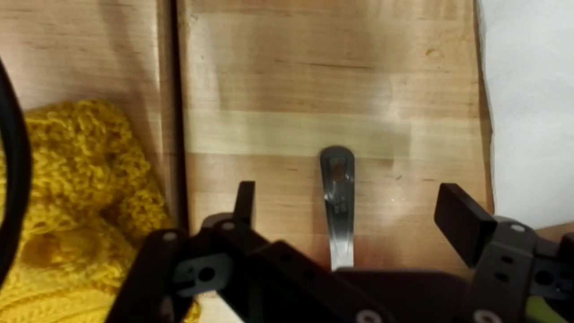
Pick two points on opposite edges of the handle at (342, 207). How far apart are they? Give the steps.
Actual size ≈ 1.7 cm
Edge pixels: (325, 207), (354, 207)
Size in pixels = 354 - 325 = 29 px
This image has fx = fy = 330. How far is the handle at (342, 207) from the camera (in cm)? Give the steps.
Distance = focal length * actual size / size in pixels = 330 * 1.7 / 29 = 19.3 cm
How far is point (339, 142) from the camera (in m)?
0.196
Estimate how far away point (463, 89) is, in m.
0.189
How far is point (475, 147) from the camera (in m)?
0.198
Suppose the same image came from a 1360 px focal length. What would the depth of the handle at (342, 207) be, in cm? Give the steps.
Distance = focal length * actual size / size in pixels = 1360 * 1.7 / 29 = 79.7 cm
